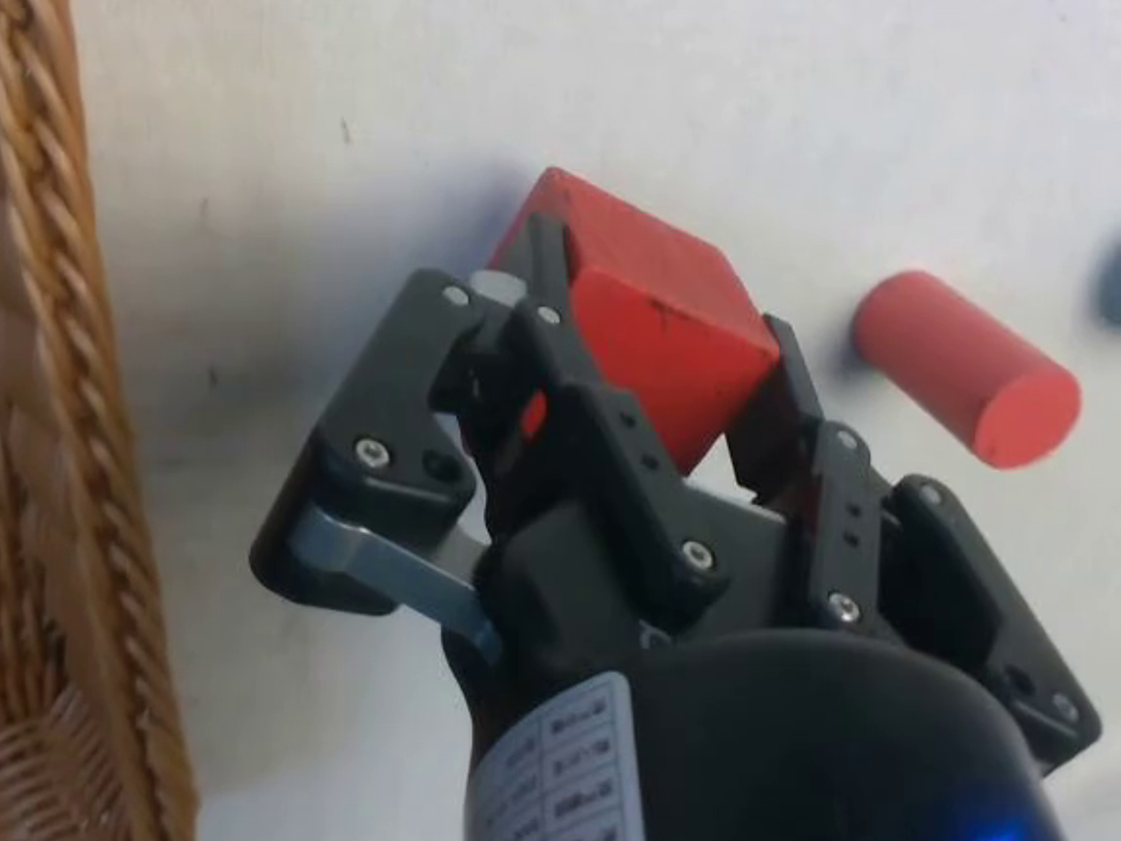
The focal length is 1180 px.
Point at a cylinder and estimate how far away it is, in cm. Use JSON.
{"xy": [962, 368], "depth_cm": 29.3}
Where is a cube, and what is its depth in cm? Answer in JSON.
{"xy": [655, 317], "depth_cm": 22.6}
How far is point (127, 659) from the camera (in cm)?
25.4
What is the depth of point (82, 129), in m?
0.197
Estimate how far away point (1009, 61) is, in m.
0.301
